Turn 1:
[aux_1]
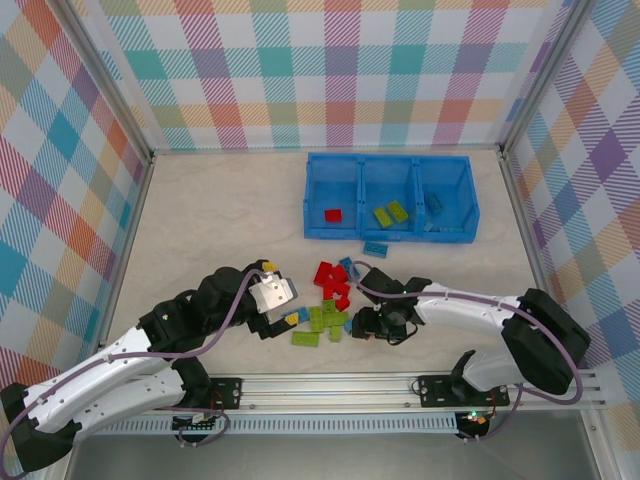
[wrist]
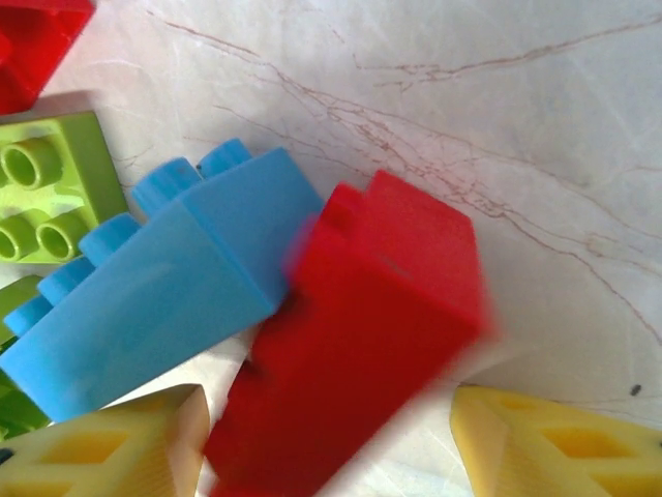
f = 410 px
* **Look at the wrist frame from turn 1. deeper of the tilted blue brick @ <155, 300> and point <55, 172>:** Point <55, 172>.
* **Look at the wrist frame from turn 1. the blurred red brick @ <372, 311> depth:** 0.049 m.
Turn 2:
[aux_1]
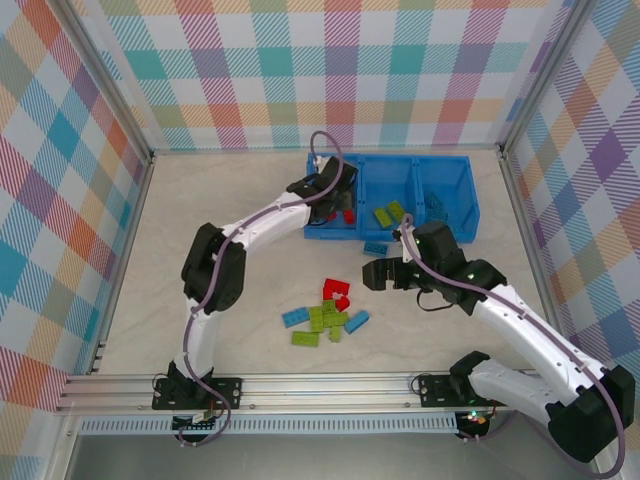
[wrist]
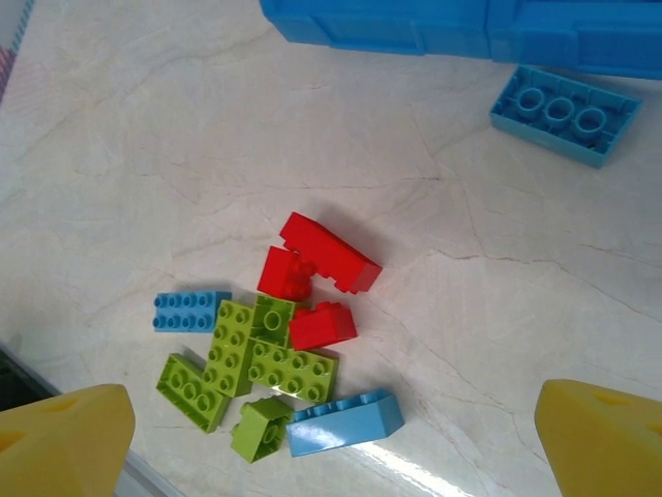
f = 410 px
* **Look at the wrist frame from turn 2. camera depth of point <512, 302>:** 0.229 m.
